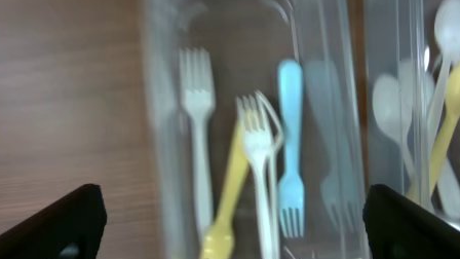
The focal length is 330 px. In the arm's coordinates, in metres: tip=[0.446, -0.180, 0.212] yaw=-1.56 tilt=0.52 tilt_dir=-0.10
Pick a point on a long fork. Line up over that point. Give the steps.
Long fork: pixel (197, 84)
Going straight down, the gripper lands at: (220, 132)
Gap right in the image ≈ -0.023 m
Gap up in the image ≈ 0.044 m
Image right, in the arm's axes = (cos(yaw), sin(yaw)) = (cos(-1.56), sin(-1.56)) = (0.011, -1.000)
Image up, in the arm's axes = (-sin(yaw), cos(yaw)) = (1.000, 0.011)
Move = gap right × image right + gap up × image up = -0.023 × (0.011, -1.000) + 0.044 × (1.000, 0.011) = (0.044, 0.023) m
New position = tip + move = (0.446, -0.180) + (0.044, 0.023) = (0.490, -0.157) m
Distance to move = √(0.044² + 0.023²) = 0.050 m
Lined up already (within 0.02 m)? 0.050 ≥ 0.02, so no
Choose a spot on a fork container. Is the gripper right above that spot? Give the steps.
Fork container: pixel (247, 2)
Going straight down, the gripper lands at: (220, 132)
Gap right in the image ≈ 0.024 m
Gap up in the image ≈ 0.125 m
Image right, in the arm's axes = (cos(yaw), sin(yaw)) = (cos(-1.56), sin(-1.56)) = (0.011, -1.000)
Image up, in the arm's axes = (-sin(yaw), cos(yaw)) = (1.000, 0.011)
Move = gap right × image right + gap up × image up = 0.024 × (0.011, -1.000) + 0.125 × (1.000, 0.011) = (0.125, -0.023) m
New position = tip + move = (0.446, -0.180) + (0.125, -0.023) = (0.571, -0.203) m
Distance to move = √(0.125² + (-0.023)²) = 0.127 m
Lined up (within 0.02 m)? 0.127 ≥ 0.02, so no
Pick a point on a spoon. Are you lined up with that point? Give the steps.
Spoon: pixel (393, 111)
Going straight down, the gripper lands at: (220, 132)
Gap right in the image ≈ 0.162 m
Gap up in the image ≈ 0.021 m
Image right, in the arm's axes = (cos(yaw), sin(yaw)) = (cos(-1.56), sin(-1.56)) = (0.011, -1.000)
Image up, in the arm's axes = (-sin(yaw), cos(yaw)) = (1.000, 0.011)
Move = gap right × image right + gap up × image up = 0.162 × (0.011, -1.000) + 0.021 × (1.000, 0.011) = (0.023, -0.162) m
New position = tip + move = (0.446, -0.180) + (0.023, -0.162) = (0.469, -0.342) m
Distance to move = √(0.023² + (-0.162)²) = 0.164 m
Lined up (within 0.02 m)? 0.164 ≥ 0.02, so no
